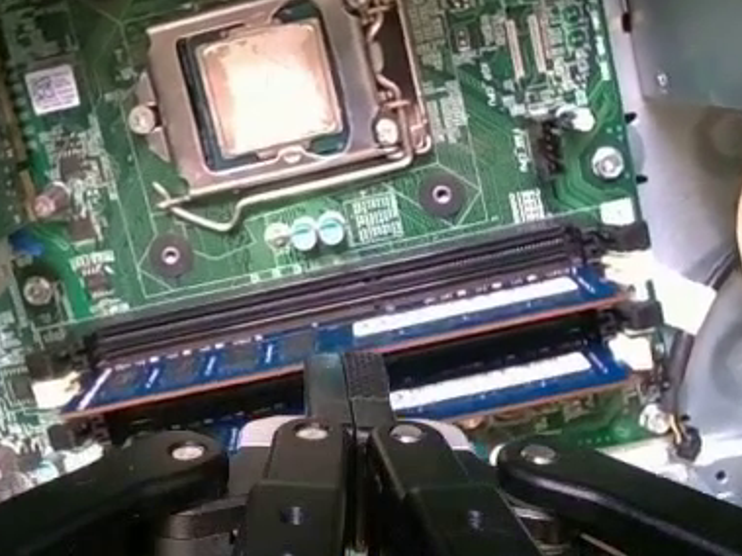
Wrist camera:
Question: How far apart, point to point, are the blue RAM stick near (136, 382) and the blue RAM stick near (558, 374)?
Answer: 10.3 cm

